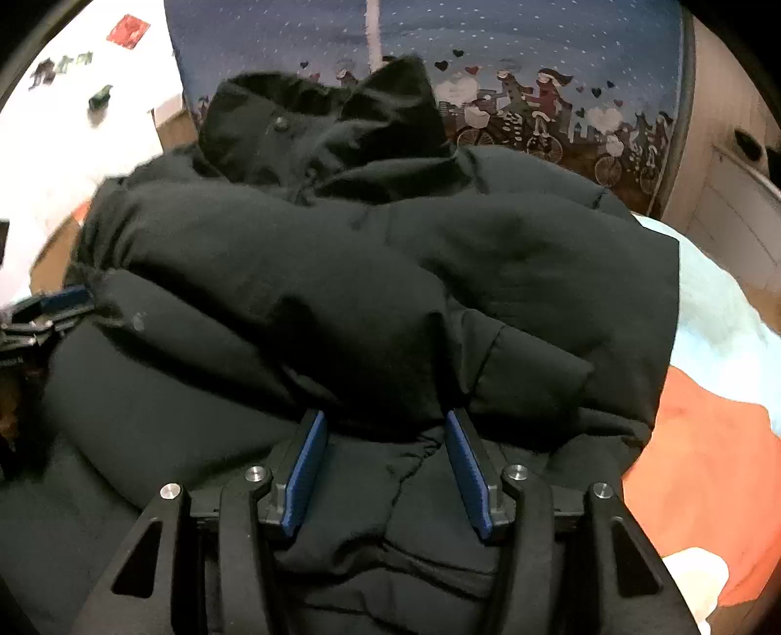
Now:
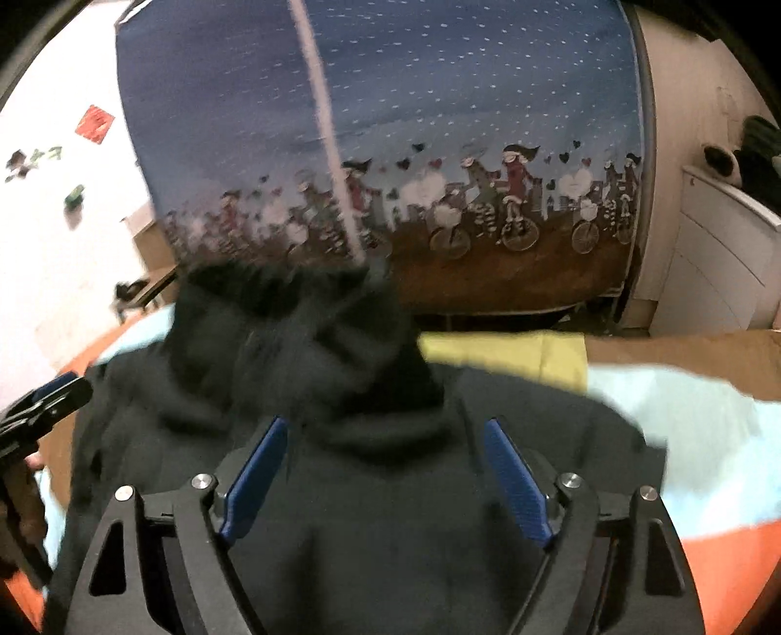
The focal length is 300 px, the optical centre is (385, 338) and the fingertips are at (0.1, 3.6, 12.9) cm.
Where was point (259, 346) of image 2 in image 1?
[287, 126]
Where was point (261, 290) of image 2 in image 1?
[297, 97]
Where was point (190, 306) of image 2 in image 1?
[229, 97]
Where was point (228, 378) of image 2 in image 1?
[252, 149]
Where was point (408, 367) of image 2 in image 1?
[427, 136]
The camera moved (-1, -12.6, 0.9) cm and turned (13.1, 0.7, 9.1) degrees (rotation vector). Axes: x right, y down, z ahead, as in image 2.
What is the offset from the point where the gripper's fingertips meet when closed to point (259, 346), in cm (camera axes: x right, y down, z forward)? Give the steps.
In image 1: (287, 126)
Lens distortion: too large to triangulate
Depth by eye ~ 23.4 cm
Right of the camera ~ -10.5 cm
Down from the camera ~ 0.6 cm
From the fingertips = (right, down, depth) - fingertips = (-10.5, 0.6, 23.4) - (0.1, 3.6, 12.9) = (-10.6, -3.0, 10.5) cm
Would closing now pinch that exact spot? no
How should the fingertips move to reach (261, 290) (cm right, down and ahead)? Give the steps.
In image 1: (297, 97)
Lens distortion: too large to triangulate
Depth by eye ~ 25.5 cm
Right of the camera ~ -11.3 cm
Down from the camera ~ -4.4 cm
From the fingertips = (right, down, depth) - fingertips = (-11.3, -4.4, 25.5) - (0.1, 3.6, 12.9) = (-11.4, -8.0, 12.6) cm
Would closing now pinch that exact spot? no
